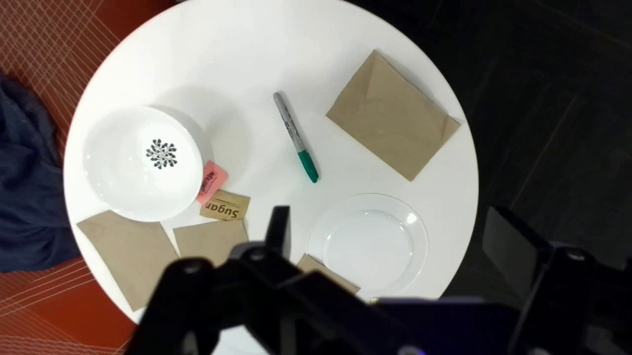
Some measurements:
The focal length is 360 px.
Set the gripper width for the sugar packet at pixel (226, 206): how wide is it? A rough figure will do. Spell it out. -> Fifty-seven millimetres
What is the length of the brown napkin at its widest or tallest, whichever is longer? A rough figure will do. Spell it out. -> One hundred sixty-three millimetres
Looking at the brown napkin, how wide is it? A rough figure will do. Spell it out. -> One hundred seven millimetres
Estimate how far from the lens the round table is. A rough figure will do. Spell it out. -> Four hundred seventy-five millimetres
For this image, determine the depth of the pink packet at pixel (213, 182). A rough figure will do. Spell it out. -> Five hundred twenty millimetres
